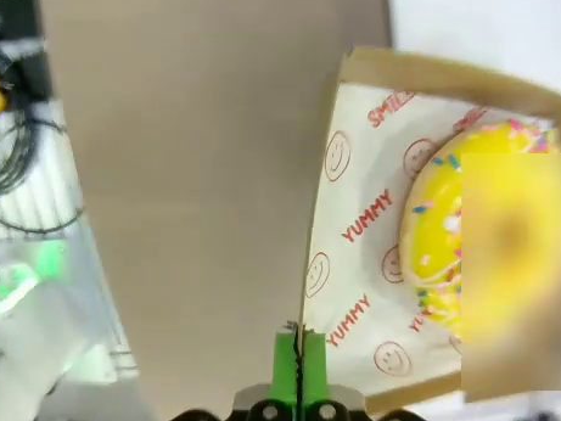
Camera distance of the point at x=360, y=363? 6.3 in.
How far back from the lens is the point at x=279, y=104? 11.9 in.
What depth would a depth sensor at the camera report for the point at x=353, y=335? 6.3 in.
Has the point at x=460, y=269 got more than 3 in of space between it and the camera? Answer yes or no. Yes.
What's the camera depth reading for the point at x=385, y=298? 6.3 in.
Estimate how far the point at x=360, y=363 lies from the point at x=481, y=162 in the physical scene. 3.5 in.
